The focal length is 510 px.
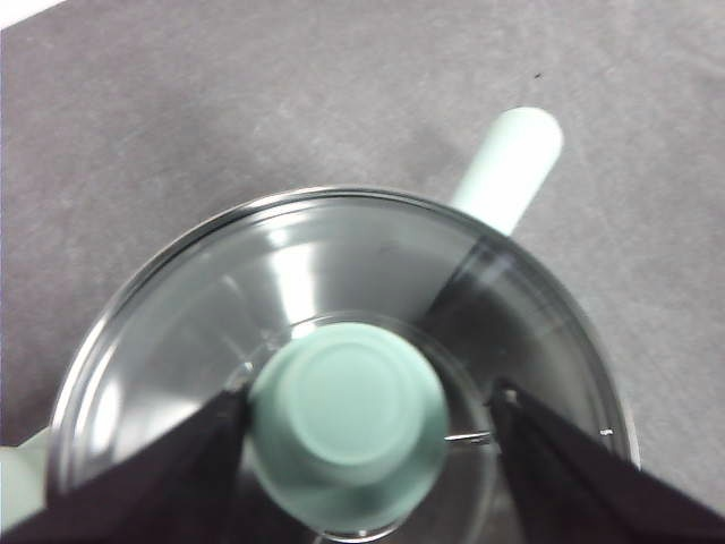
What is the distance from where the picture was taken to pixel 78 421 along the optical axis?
0.465ft

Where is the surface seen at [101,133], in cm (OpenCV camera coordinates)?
(-18.4, -9.5, 35.2)

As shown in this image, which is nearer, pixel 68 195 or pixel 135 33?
pixel 68 195

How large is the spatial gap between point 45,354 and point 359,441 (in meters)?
0.259

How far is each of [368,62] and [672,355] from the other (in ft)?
0.938

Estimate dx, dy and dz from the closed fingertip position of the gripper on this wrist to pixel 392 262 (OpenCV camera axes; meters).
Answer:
(0.007, -0.033, 0.062)

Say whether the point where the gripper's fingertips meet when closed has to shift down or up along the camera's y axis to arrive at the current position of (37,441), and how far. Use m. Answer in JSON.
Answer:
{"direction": "down", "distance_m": 0.038}

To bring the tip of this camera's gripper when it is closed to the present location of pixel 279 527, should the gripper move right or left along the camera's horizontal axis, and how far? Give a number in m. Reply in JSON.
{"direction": "left", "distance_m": 0.028}

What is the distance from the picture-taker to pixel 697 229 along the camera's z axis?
34.2 centimetres

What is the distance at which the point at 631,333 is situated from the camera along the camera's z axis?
31.2cm

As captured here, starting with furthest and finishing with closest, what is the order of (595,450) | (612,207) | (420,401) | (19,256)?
(612,207) > (19,256) > (420,401) > (595,450)

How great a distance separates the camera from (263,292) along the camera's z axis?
0.184 meters

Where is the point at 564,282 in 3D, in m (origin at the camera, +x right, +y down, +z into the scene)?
(0.121, 0.006, 0.324)

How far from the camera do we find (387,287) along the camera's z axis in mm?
189

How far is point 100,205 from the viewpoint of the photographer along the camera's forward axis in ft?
1.083

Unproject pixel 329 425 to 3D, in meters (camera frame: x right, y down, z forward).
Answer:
(-0.009, 0.033, 0.110)

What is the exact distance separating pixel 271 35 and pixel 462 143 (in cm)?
17.0

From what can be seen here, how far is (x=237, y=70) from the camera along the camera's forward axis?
1.244 feet

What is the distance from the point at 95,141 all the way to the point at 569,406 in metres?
0.338

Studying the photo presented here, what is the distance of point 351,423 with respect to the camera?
11.0cm

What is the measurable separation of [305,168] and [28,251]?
6.98 inches

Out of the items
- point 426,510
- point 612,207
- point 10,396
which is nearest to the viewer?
point 426,510

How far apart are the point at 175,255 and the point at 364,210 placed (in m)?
0.064

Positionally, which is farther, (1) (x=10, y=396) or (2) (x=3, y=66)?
(2) (x=3, y=66)

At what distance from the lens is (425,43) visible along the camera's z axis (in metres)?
0.397

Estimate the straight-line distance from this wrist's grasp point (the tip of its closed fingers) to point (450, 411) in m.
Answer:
0.072
